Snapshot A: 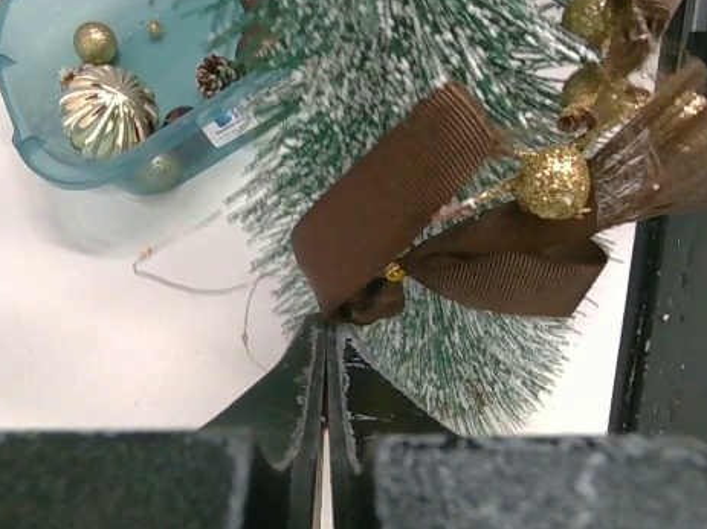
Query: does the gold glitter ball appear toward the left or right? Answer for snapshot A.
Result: right
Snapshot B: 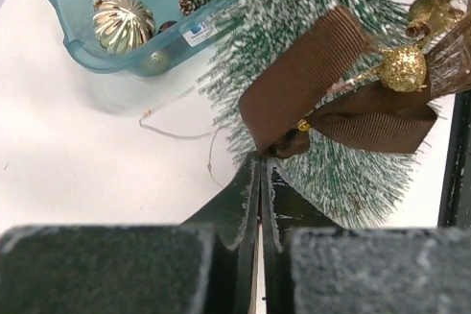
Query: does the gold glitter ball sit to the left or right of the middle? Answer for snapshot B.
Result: right
